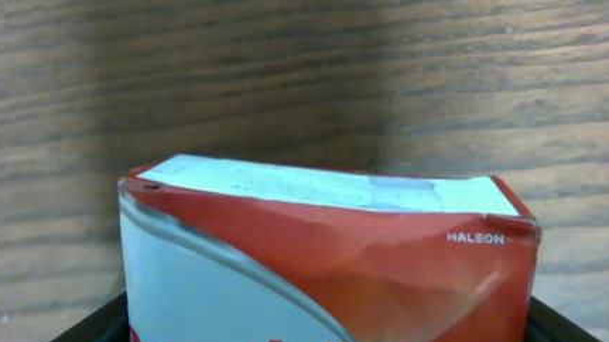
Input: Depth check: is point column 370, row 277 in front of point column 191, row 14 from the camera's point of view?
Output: Yes.
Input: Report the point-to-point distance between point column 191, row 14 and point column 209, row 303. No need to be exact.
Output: Approximately 4 inches.
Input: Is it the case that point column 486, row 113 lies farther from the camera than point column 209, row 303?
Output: Yes.
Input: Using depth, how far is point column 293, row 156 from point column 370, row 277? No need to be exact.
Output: Approximately 3 inches.
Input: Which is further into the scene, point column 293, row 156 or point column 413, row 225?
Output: Point column 293, row 156.
